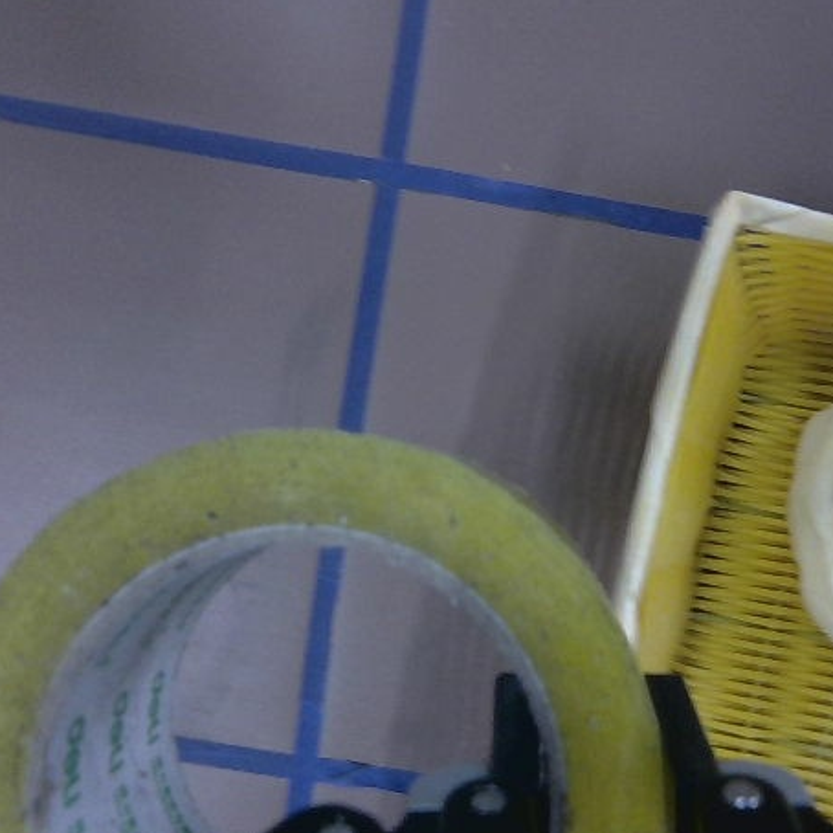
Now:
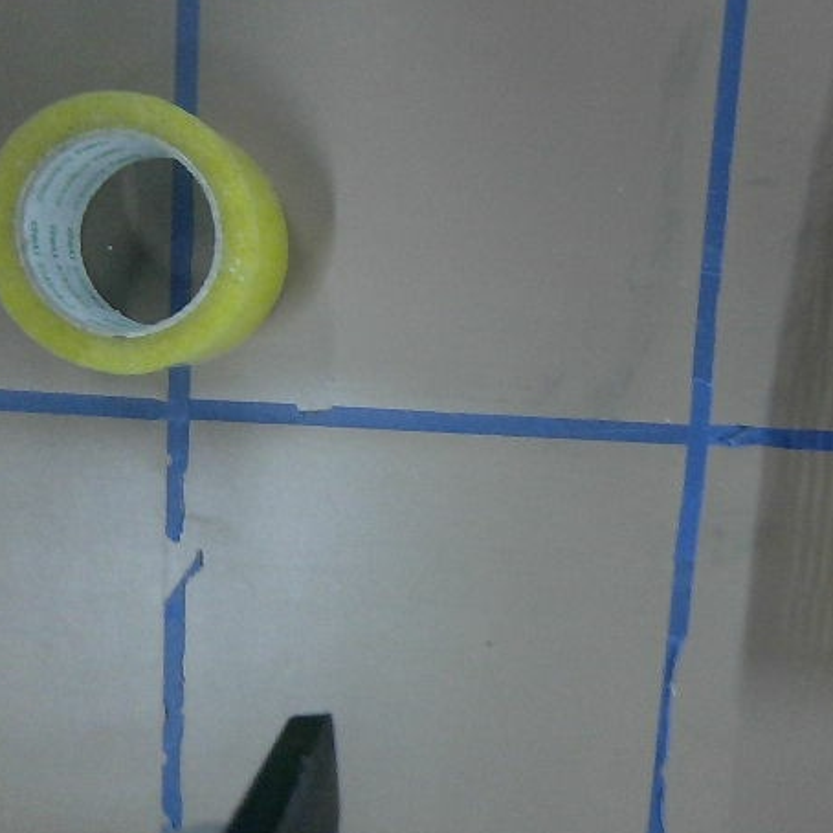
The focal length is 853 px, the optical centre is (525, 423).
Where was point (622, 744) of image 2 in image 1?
out of view
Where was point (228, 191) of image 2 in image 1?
out of view
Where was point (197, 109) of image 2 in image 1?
out of view
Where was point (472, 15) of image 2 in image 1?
[73, 263]
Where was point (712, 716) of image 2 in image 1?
out of view
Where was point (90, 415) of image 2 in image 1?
out of view
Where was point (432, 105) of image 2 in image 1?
[17, 356]
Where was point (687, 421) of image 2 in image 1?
[284, 748]
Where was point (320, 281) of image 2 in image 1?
out of view
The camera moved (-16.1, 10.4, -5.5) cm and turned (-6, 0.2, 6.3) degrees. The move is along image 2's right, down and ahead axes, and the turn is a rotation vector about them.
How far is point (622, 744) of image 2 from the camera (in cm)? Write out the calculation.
In image 1: out of view, so can't triangulate
Depth by eye ≈ 42.6 cm
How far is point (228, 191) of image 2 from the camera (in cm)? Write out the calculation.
In image 1: out of view, so can't triangulate
Depth by eye ≈ 33.8 cm
